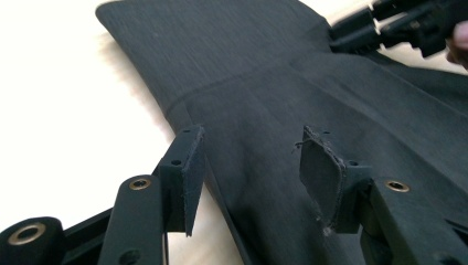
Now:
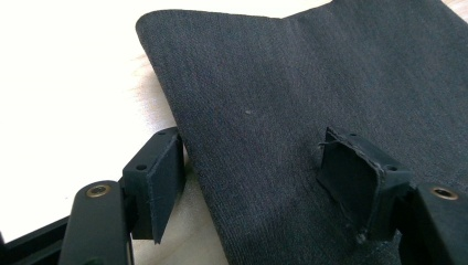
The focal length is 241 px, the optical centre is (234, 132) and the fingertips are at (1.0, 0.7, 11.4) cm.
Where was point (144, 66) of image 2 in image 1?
[104, 36]
